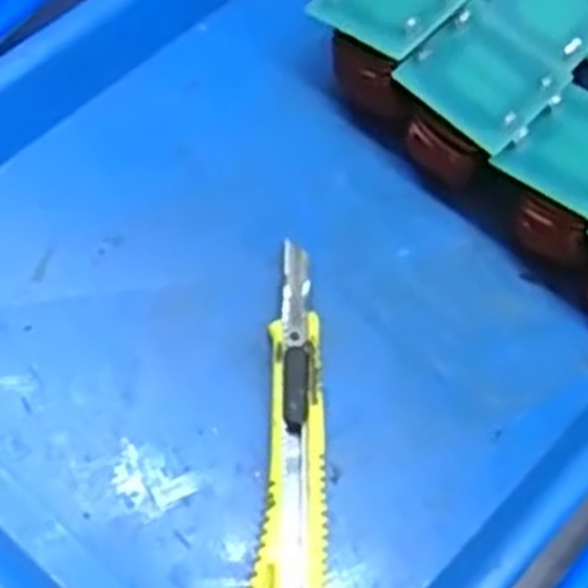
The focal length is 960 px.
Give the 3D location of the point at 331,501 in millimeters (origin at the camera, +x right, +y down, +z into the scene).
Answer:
(13, 70, 317)

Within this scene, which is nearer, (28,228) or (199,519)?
(199,519)

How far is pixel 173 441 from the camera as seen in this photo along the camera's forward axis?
0.322 meters

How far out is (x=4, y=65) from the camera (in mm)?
350

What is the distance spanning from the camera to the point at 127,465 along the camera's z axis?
0.316m

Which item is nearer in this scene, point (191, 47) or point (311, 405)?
point (311, 405)

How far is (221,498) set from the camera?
1.027 ft

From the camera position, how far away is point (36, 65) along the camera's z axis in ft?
1.163

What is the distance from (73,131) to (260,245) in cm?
8.1

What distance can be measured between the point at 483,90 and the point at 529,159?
29 millimetres

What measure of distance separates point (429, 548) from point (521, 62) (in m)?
0.176

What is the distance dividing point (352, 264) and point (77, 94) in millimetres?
119

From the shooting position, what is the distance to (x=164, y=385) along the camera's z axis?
1.088 feet

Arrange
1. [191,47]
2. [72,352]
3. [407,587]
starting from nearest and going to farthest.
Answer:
[407,587], [72,352], [191,47]

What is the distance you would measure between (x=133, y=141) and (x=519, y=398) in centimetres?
17.3

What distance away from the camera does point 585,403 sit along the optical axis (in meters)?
0.342

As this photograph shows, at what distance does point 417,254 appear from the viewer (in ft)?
1.200

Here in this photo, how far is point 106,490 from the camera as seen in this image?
311 millimetres

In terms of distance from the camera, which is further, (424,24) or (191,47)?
(191,47)

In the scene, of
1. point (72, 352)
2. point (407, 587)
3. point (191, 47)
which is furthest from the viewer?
point (191, 47)

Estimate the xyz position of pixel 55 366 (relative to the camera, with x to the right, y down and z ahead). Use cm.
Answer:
(-8.1, 2.5, 33.2)

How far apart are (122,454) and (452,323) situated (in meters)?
0.128

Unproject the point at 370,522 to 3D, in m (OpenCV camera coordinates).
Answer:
(0.026, 0.077, 0.315)
